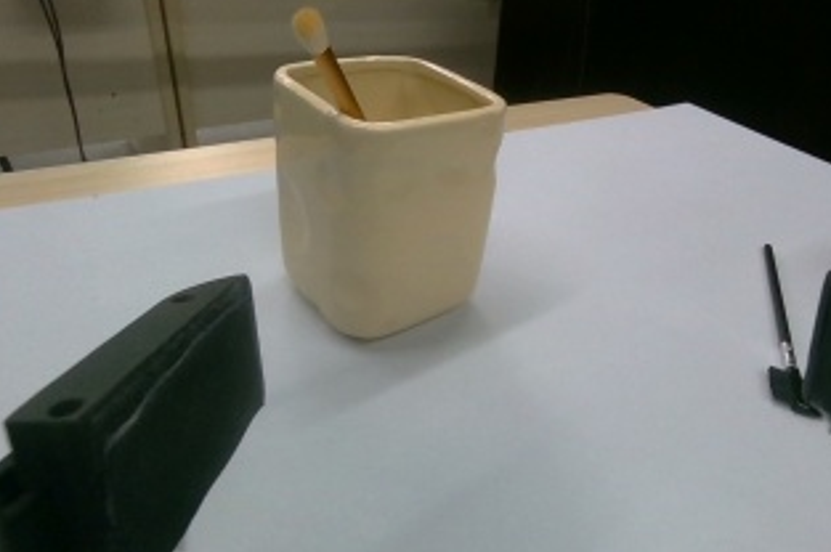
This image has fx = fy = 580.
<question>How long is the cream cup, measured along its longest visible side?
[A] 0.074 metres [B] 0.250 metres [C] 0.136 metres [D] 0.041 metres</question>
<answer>[C] 0.136 metres</answer>
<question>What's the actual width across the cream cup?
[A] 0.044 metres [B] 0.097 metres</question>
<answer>[B] 0.097 metres</answer>
